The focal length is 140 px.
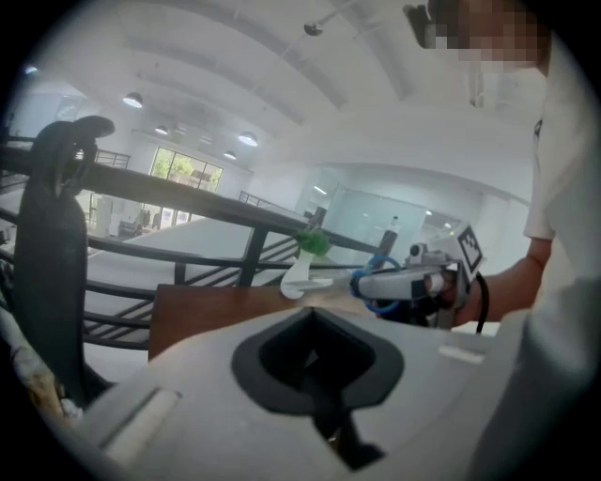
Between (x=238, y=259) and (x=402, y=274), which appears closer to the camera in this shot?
(x=402, y=274)

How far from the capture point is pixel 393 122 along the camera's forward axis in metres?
1.69

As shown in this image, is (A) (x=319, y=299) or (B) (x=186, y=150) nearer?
(A) (x=319, y=299)

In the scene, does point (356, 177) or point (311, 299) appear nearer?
point (311, 299)

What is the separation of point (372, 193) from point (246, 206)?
403.4cm

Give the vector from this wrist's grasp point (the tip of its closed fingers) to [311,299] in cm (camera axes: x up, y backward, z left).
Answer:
(-21.0, -47.3, -0.8)

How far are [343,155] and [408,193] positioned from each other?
2029 millimetres

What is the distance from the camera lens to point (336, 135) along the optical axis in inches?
100.95

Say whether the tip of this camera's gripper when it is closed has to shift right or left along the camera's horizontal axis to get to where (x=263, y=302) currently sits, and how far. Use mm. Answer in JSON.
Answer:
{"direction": "left", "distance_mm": 157}

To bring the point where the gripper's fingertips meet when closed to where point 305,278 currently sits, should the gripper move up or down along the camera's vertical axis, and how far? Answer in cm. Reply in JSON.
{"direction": "down", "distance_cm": 10.4}

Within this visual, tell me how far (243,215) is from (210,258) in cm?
20.1

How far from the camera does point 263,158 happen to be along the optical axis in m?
5.25

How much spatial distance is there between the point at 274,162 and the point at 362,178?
286.5 centimetres

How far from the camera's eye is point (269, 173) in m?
4.79

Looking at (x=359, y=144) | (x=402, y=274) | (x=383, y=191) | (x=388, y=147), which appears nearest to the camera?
(x=402, y=274)

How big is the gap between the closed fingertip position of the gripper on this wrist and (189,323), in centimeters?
34.6

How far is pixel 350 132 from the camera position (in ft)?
7.56

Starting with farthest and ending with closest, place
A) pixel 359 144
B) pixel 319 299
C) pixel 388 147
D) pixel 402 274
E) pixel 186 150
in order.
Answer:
pixel 186 150, pixel 359 144, pixel 388 147, pixel 319 299, pixel 402 274

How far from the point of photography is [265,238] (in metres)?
0.55

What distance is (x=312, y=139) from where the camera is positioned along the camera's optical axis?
10.286ft

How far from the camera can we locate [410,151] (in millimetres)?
1498

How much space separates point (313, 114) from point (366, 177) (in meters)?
2.33

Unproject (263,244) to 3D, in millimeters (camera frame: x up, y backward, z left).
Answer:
(-26, -556, 178)

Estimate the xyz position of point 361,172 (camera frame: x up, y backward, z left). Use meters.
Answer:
(2.028, -3.980, -1.638)

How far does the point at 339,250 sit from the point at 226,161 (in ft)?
19.00

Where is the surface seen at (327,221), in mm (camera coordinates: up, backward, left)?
(544, -4457, -625)

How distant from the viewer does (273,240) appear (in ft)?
7.90
